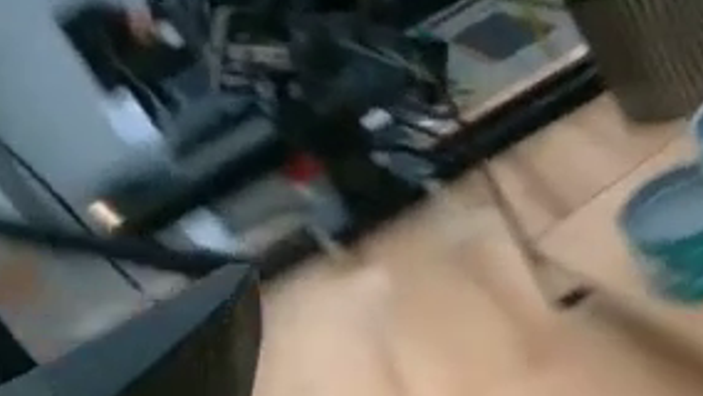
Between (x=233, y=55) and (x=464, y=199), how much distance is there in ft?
0.853

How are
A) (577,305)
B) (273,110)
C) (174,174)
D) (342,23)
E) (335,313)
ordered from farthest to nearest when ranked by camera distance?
(174,174) > (273,110) > (335,313) > (342,23) > (577,305)

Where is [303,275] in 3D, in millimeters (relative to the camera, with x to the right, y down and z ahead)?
(-41, 70, 739)

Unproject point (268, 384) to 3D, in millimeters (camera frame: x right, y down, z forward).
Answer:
(-56, 132, 585)

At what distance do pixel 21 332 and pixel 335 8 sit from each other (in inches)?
17.92

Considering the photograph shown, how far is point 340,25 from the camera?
0.555 m

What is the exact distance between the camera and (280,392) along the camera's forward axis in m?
0.564

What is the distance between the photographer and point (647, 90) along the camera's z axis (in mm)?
602

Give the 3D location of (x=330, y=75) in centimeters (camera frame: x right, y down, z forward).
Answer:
(-1.3, -8.4, 54.8)

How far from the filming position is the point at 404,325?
55.6cm

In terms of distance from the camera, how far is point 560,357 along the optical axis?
427 millimetres

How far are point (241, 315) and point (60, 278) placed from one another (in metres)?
0.836

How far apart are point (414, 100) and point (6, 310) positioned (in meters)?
0.451

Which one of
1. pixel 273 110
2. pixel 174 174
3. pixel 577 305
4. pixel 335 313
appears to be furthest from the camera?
pixel 174 174

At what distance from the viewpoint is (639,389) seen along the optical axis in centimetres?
37.3

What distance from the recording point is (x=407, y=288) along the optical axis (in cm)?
60.5

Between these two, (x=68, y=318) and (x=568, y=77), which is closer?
(x=568, y=77)

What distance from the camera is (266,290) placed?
2.481 feet

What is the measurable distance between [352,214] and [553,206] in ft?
0.718

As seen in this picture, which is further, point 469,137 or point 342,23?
point 469,137

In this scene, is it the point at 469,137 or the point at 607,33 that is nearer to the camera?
the point at 607,33

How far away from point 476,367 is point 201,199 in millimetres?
730

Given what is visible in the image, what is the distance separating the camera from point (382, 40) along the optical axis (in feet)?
1.857
